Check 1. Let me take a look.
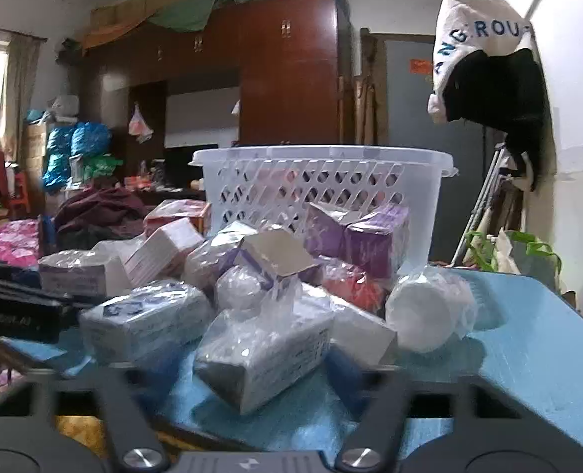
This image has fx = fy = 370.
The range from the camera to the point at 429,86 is 8 ft.
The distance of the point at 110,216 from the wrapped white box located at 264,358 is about 5 ft.
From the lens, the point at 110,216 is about 5 ft away.
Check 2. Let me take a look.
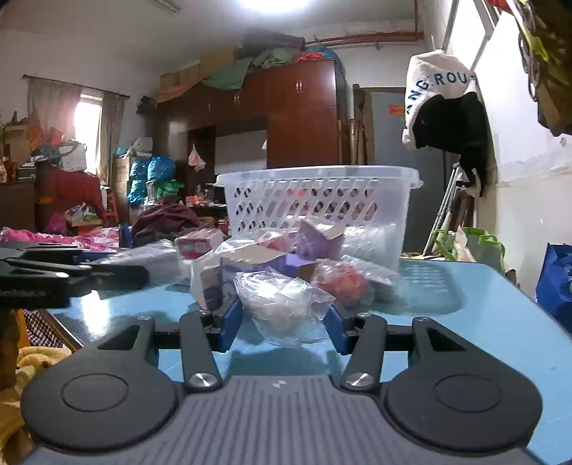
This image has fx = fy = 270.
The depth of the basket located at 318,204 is 1 ft.
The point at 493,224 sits 3 ft from the camera.
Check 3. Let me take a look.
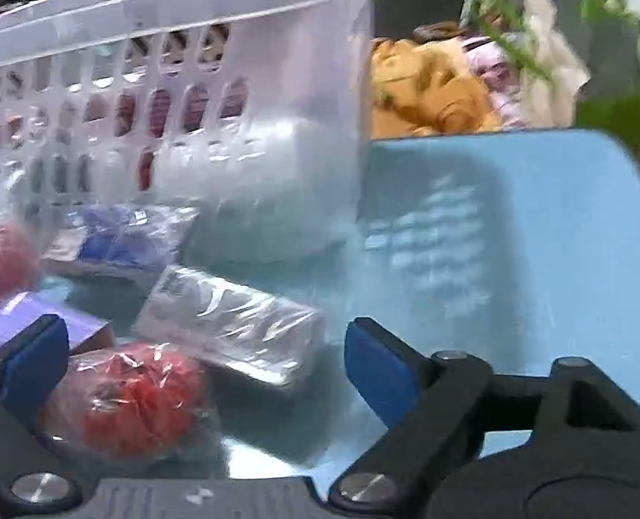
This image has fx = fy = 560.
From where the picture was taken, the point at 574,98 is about 2 ft away.
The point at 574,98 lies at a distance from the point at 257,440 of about 2 ft.
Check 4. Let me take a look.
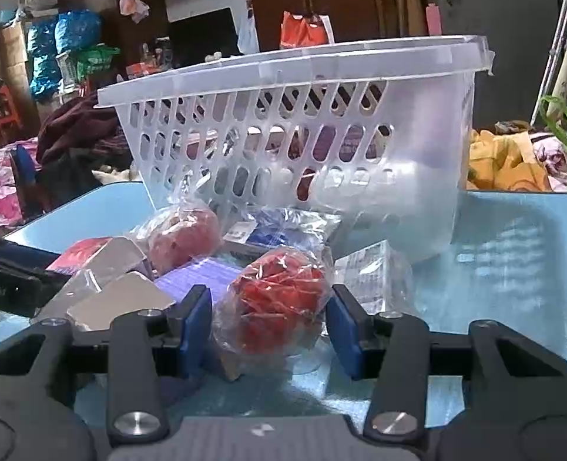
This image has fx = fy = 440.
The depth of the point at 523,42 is 7 ft.
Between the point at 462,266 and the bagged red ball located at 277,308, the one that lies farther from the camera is the point at 462,266.
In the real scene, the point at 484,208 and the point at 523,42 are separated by 8 ft, point to point.
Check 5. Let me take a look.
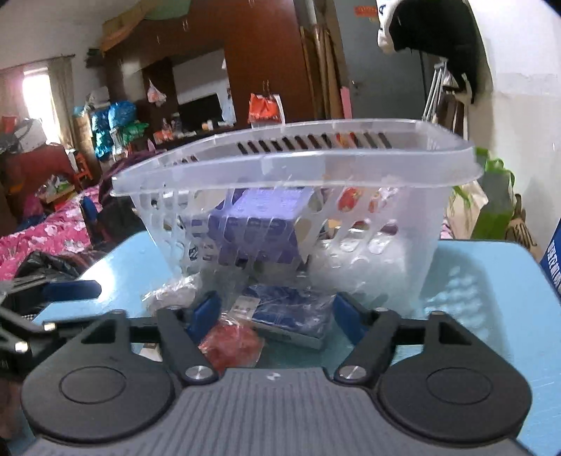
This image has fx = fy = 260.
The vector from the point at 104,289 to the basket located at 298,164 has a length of 1 ft.
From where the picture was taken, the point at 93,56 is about 8 ft away.
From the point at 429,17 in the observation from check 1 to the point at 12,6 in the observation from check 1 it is 13 ft.
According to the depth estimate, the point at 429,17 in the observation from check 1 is 9 ft from the camera.
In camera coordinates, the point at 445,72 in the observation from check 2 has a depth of 3 ft.
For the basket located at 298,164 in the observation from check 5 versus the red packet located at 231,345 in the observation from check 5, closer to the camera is the basket.
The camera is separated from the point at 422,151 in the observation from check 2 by 8 ft.
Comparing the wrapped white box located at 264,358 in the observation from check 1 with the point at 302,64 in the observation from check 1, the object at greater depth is the point at 302,64 in the observation from check 1.
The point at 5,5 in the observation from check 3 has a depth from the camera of 8 ft.
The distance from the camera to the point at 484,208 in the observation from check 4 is 1 ft.
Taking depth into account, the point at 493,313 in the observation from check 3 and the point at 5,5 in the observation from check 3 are 10 ft apart.
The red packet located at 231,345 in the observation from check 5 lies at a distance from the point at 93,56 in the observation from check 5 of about 14 ft.
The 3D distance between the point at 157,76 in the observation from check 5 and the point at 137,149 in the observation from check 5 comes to 3 ft.
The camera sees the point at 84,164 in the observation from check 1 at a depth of 10 ft.
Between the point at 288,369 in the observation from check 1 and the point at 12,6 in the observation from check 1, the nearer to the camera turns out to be the point at 288,369 in the observation from check 1.
